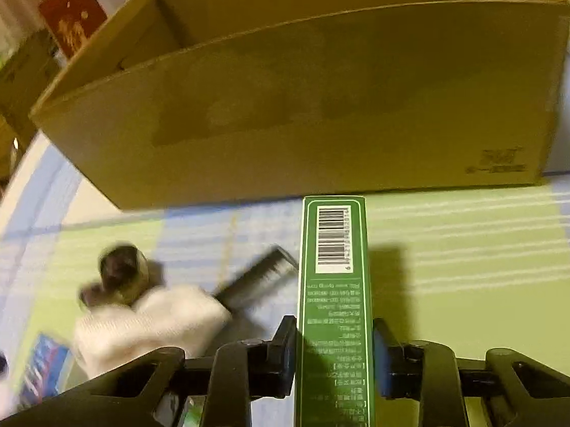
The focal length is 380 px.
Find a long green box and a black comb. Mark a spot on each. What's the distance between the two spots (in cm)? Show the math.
Long green box: at (333, 291), depth ≈ 13.6 cm
Black comb: at (259, 278), depth ≈ 23.4 cm
Gap in the image plane ≈ 4.7 cm
Depth gap = 23.4 - 13.6 = 9.8 cm
Distance = √(gap in the image plane² + depth gap²) = √(4.7² + 9.8²) = 10.9 cm
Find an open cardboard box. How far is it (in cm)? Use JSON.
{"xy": [335, 98], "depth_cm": 18.6}
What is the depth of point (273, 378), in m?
0.098
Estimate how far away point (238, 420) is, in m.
0.063
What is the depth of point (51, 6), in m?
0.381
